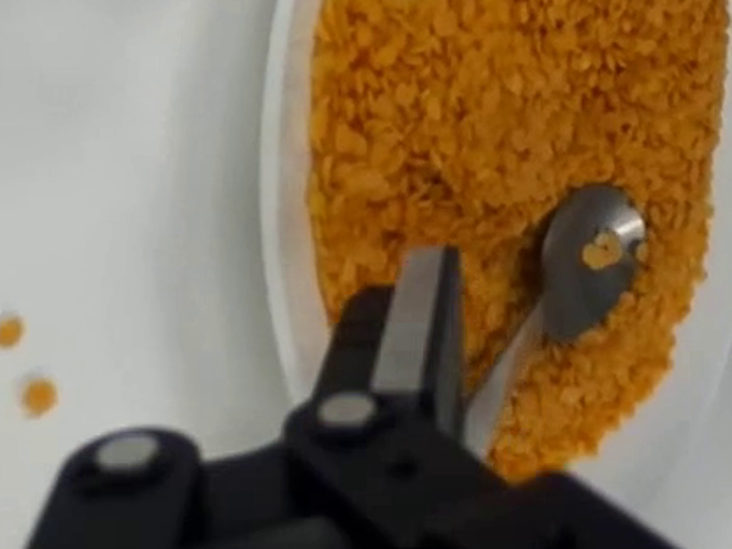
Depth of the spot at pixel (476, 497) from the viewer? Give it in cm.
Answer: About 10.2 centimeters.
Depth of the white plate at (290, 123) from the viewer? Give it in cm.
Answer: About 17.8 centimeters.
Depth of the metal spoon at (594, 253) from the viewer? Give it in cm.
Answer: About 24.7 centimeters.
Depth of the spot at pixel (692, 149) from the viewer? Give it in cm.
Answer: About 27.1 centimeters.
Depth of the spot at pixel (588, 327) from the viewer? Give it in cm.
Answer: About 25.7 centimeters.
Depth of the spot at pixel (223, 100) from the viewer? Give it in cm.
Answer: About 18.6 centimeters.
